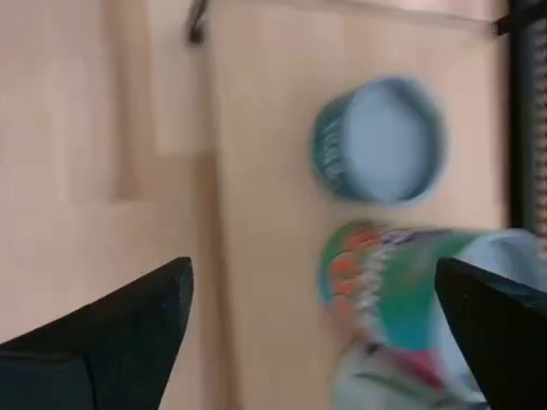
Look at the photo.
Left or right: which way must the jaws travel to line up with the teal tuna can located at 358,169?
That's right.
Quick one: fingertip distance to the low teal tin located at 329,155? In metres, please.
0.096 m from the fingertips.
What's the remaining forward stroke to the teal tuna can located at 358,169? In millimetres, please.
Approximately 85 mm.
